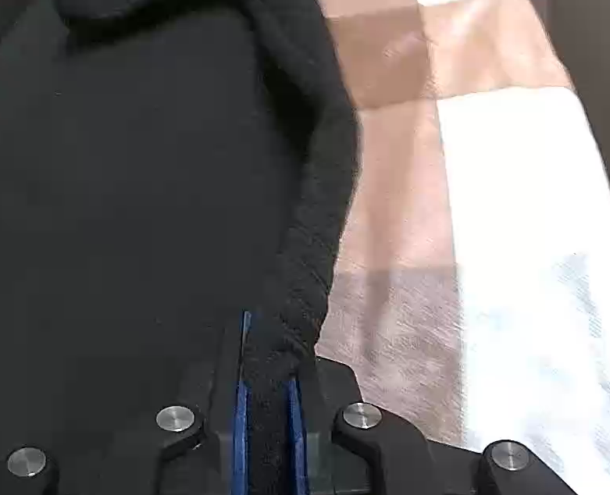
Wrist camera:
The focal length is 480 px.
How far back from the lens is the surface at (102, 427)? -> about 5.6 in
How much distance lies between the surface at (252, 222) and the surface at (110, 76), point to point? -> about 5.7 in
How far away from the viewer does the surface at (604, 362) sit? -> about 4.8 in
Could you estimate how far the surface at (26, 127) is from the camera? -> about 9.7 in
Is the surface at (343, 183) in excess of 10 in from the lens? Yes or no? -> no
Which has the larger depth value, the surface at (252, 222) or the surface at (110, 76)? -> the surface at (110, 76)
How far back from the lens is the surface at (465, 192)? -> about 6.5 in
